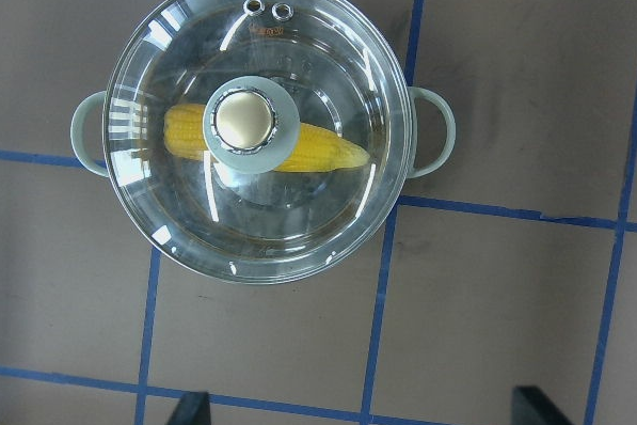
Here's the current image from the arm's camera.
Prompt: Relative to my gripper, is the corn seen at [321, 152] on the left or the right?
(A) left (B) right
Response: A

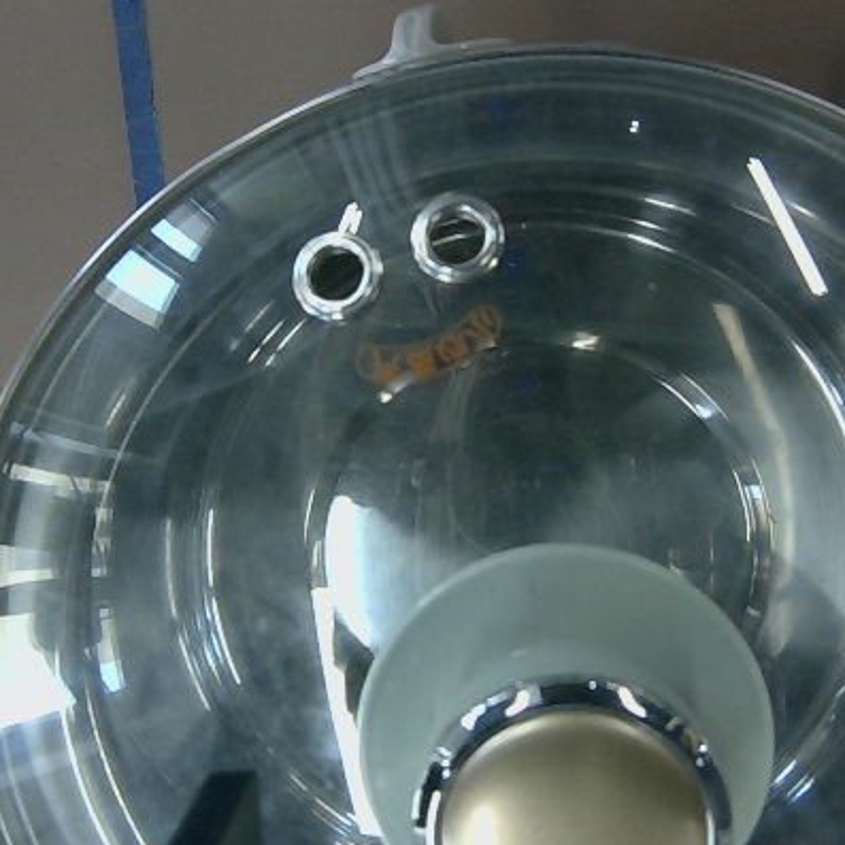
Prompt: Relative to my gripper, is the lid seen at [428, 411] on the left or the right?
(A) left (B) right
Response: A

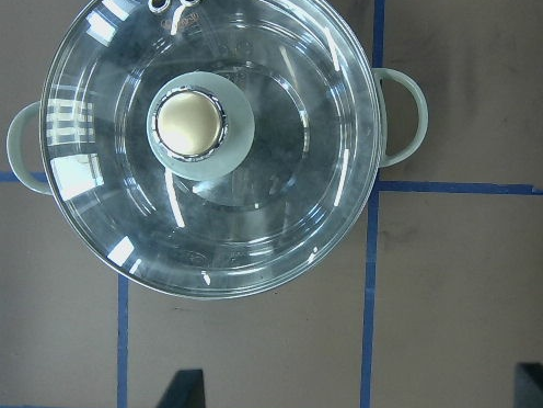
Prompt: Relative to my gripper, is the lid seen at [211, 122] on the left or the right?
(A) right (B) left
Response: B

